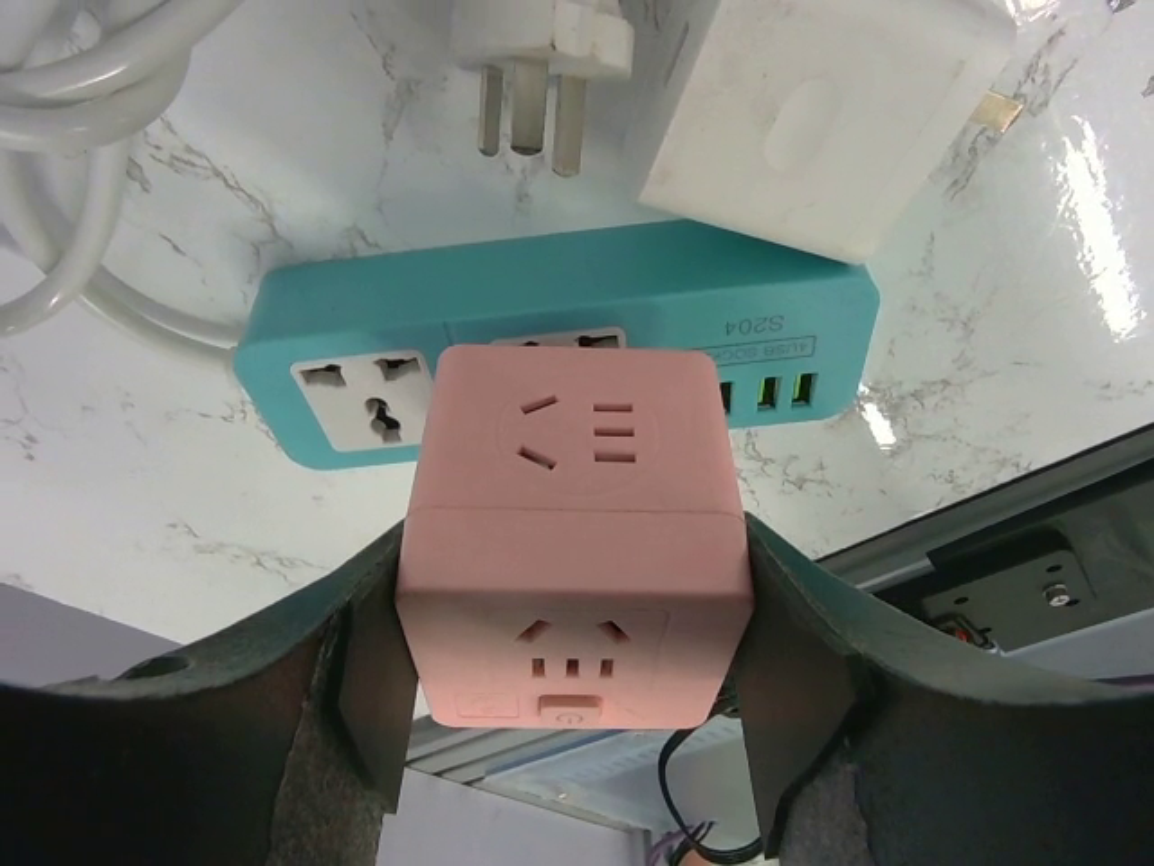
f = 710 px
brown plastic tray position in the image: no brown plastic tray in this image
pixel of the teal power strip: (361, 343)
pixel of the white adapter: (830, 109)
pink cube socket position in the image: (574, 524)
